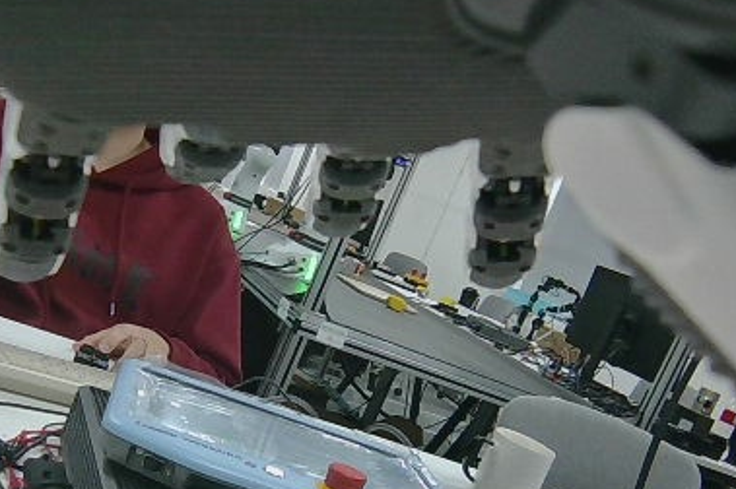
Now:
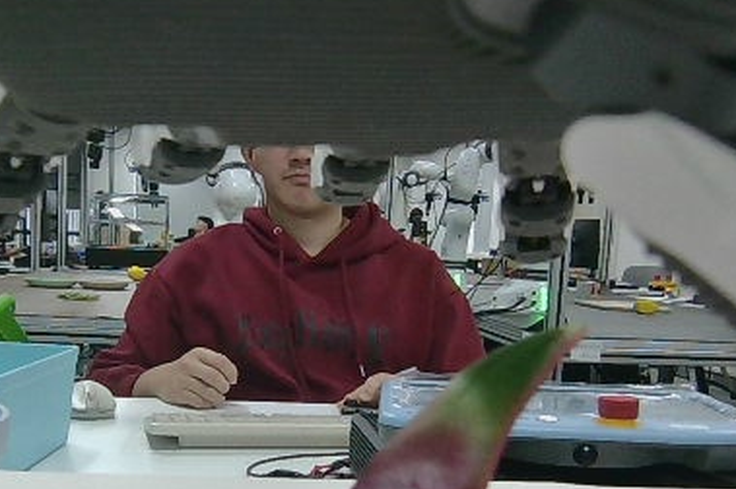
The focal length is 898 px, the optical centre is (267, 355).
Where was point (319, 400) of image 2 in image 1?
[58, 330]
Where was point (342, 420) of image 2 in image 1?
[71, 374]
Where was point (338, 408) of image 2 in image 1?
[74, 350]
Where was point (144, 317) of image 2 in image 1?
out of view
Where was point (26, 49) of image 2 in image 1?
on the gripper
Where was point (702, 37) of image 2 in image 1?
on the gripper
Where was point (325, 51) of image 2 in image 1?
on the gripper
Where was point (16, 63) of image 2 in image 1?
on the gripper
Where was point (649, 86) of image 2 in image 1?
on the gripper
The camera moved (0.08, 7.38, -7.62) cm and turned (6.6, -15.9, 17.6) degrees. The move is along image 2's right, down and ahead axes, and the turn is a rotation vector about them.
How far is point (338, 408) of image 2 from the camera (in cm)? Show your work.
Same point in image 1: (74, 350)
Lens distortion: small
Corrected for the turn = (74, 350) rotated by (-6.6, 15.9, -17.6) degrees = (345, 472)
Parallax in y = 472 - 408 = 64 px
Pixels from centre = 472 - 355 = 117 px
Depth = (focal length × move down - pixels from centre × move ahead) / parallax = (898 × 7.38 - 117 × (-7.62)) / 64 = (6627.24 - (-891.54)) / 64 = 7518.78 / 64 = 117.5 cm
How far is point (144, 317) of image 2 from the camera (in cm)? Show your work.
Same point in image 1: out of view, so can't triangulate
Estimated depth ≈ 144.2 cm
